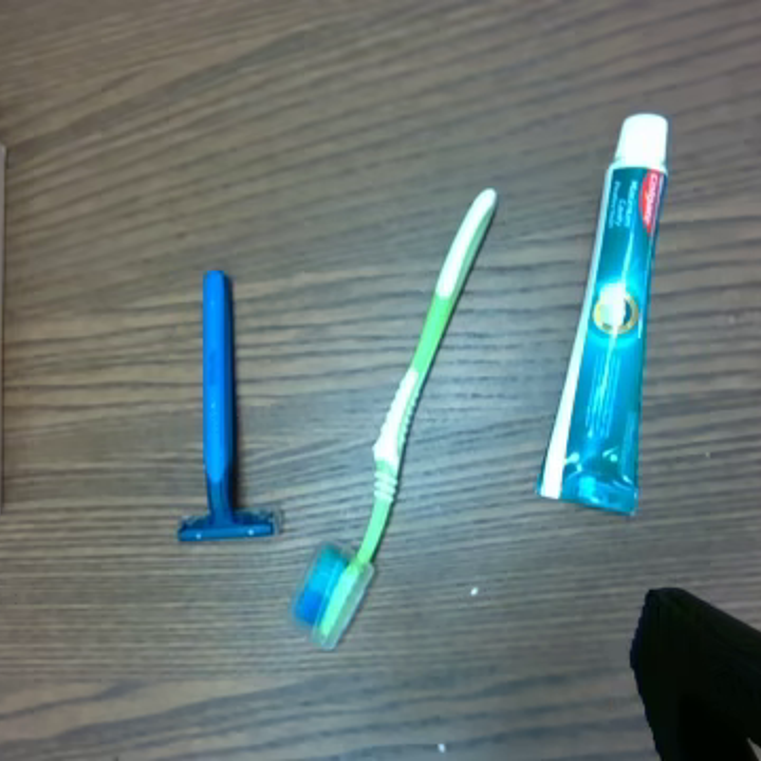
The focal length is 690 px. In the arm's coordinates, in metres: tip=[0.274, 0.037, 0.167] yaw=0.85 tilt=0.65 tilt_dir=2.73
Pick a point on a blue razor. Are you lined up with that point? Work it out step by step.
Blue razor: at (227, 525)
Going straight down, the gripper lands at: (401, 551)
Offset right in the picture ≈ -0.067 m
Offset up in the picture ≈ 0.009 m
Picture right, in the arm's axes = (cos(yaw), sin(yaw)) = (cos(0.85), sin(0.85)) = (0.660, 0.751)
Picture up, in the arm's axes = (-sin(yaw), cos(yaw)) = (-0.751, 0.660)
Move = offset right × picture right + offset up × picture up = -0.067 × (0.660, 0.751) + 0.009 × (-0.751, 0.660) = (-0.051, -0.044) m
Goal = tip + move = (0.274, 0.037) + (-0.051, -0.044) = (0.223, -0.007) m
Distance to move = √((-0.051)² + (-0.044)²) = 0.067 m
Lined up (within 0.02 m)? 0.067 ≥ 0.02, so no
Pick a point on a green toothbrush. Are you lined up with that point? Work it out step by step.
Green toothbrush: at (339, 578)
Going straight down, the gripper lands at: (401, 551)
Offset right in the picture ≈ -0.022 m
Offset up in the picture ≈ -0.010 m
Picture right, in the arm's axes = (cos(yaw), sin(yaw)) = (cos(0.85), sin(0.85)) = (0.660, 0.751)
Picture up, in the arm's axes = (-sin(yaw), cos(yaw)) = (-0.751, 0.660)
Move = offset right × picture right + offset up × picture up = -0.022 × (0.660, 0.751) + (-0.010) × (-0.751, 0.660) = (-0.007, -0.023) m
Goal = tip + move = (0.274, 0.037) + (-0.007, -0.023) = (0.267, 0.014) m
Distance to move = √((-0.007)² + (-0.023)²) = 0.024 m
Lined up (within 0.02 m)? 0.024 ≥ 0.02, so no
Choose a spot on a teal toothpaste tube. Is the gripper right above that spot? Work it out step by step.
Teal toothpaste tube: at (588, 476)
Going straight down, the gripper lands at: (401, 551)
Offset right in the picture ≈ 0.068 m
Offset up in the picture ≈ 0.028 m
Picture right, in the arm's axes = (cos(yaw), sin(yaw)) = (cos(0.85), sin(0.85)) = (0.660, 0.751)
Picture up, in the arm's axes = (-sin(yaw), cos(yaw)) = (-0.751, 0.660)
Move = offset right × picture right + offset up × picture up = 0.068 × (0.660, 0.751) + 0.028 × (-0.751, 0.660) = (0.024, 0.070) m
Goal = tip + move = (0.274, 0.037) + (0.024, 0.070) = (0.298, 0.107) m
Distance to move = √(0.024² + 0.070²) = 0.074 m
Lined up (within 0.02 m)? 0.074 ≥ 0.02, so no
